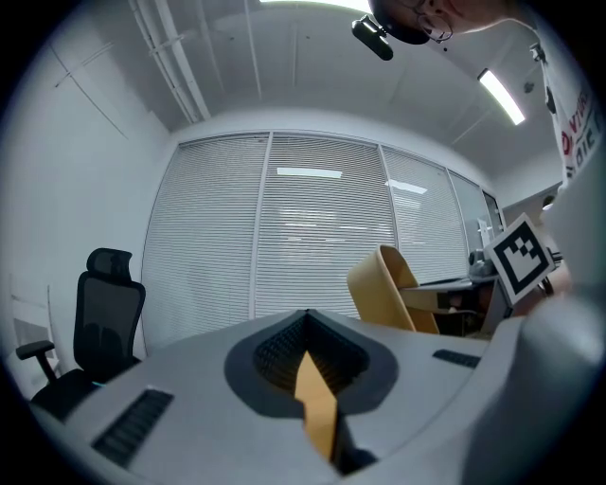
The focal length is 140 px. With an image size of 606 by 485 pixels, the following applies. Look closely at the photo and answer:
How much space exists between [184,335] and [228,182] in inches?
44.12

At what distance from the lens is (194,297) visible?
2.496 feet

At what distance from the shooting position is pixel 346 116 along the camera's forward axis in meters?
1.088

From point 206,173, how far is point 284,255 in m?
0.868

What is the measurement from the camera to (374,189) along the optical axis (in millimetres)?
961

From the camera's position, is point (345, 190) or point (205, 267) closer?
point (205, 267)

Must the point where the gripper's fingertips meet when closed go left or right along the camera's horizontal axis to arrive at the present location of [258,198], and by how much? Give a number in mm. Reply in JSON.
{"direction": "left", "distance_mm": 295}

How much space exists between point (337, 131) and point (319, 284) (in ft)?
4.135

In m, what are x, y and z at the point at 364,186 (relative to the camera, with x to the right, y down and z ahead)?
(0.448, -0.424, 0.958)

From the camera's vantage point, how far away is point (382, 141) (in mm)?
1060

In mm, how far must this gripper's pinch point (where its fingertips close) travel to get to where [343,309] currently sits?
811

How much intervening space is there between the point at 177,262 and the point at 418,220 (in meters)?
1.810

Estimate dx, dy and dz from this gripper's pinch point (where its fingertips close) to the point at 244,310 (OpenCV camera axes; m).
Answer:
(-0.353, 0.341, 0.660)

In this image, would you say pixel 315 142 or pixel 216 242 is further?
pixel 315 142

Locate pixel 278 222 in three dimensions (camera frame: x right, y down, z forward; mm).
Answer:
(-149, -135, 869)

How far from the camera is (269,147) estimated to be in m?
0.957

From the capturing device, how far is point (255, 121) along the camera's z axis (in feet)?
3.299

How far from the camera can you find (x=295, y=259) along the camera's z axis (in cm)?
83.9

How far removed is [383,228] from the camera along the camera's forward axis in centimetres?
91.3

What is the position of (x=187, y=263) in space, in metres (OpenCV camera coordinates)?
(-0.761, 0.132, 0.792)

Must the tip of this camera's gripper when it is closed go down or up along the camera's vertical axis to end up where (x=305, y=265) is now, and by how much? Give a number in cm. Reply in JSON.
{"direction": "down", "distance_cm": 7.6}

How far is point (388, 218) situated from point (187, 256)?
1422 millimetres

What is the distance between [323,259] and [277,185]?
1.871 feet

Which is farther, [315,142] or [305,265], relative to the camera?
[315,142]

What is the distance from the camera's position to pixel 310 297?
2.644 ft
